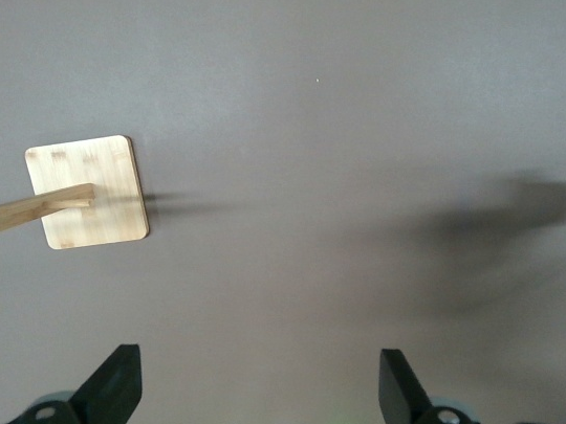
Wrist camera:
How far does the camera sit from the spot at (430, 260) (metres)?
Around 0.637m.
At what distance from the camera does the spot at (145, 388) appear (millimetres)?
Around 694mm.
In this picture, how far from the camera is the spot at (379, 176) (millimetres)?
Around 613mm.
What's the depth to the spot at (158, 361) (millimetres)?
Around 683mm.
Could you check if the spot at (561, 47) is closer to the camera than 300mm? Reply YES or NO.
NO.
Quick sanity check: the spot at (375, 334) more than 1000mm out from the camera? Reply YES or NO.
NO.
